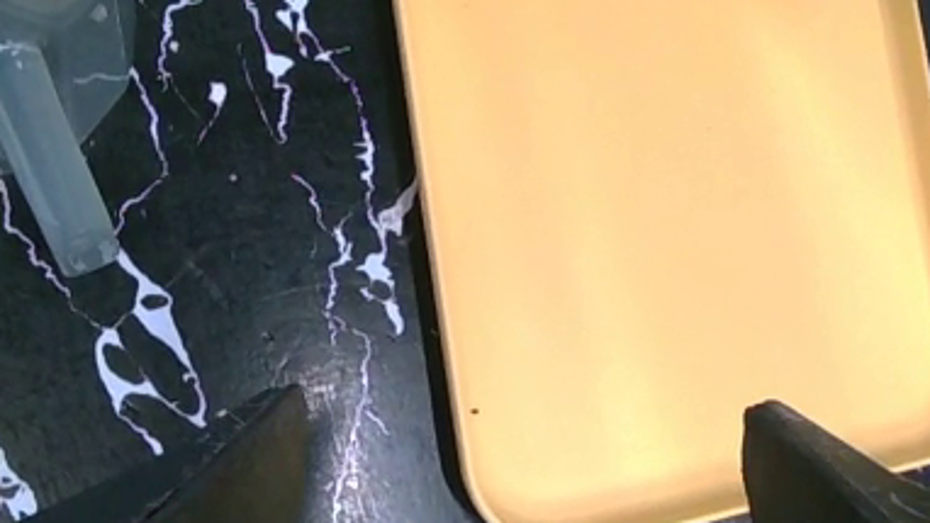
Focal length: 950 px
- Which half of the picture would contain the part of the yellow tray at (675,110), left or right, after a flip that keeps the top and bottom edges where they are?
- left
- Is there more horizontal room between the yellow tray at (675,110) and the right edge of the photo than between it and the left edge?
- no
